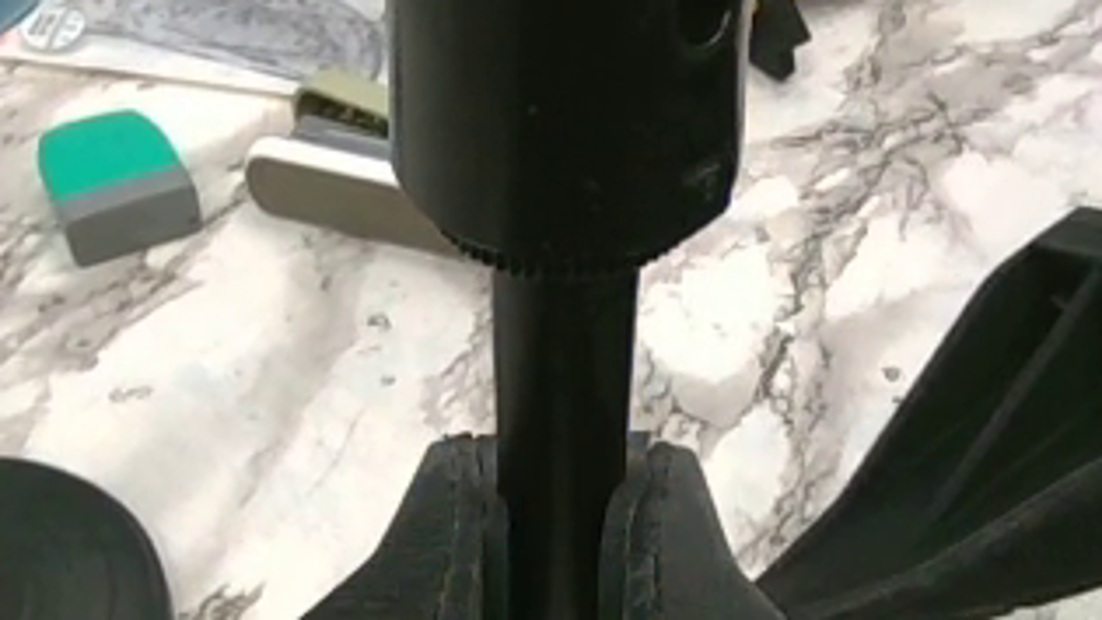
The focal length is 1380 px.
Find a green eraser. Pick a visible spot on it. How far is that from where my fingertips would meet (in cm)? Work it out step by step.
Where the fingertips would meet: pixel (575, 482), depth ≈ 14.9 cm
Green eraser: pixel (117, 183), depth ≈ 44.7 cm
Ahead = object depth - fingertip depth = 44.7 - 14.9 = 29.8 cm
Right of the fingertips ≈ -16.3 cm
Down from the fingertips ≈ -5.9 cm
Distance = sqrt(ahead^2 + right^2 + down^2) = sqrt(29.8^2 + (-16.3)^2 + (-5.9)^2) = 34.5 cm
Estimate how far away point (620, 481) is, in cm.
12.0
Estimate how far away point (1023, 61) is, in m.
0.574
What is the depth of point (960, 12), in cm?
59.5
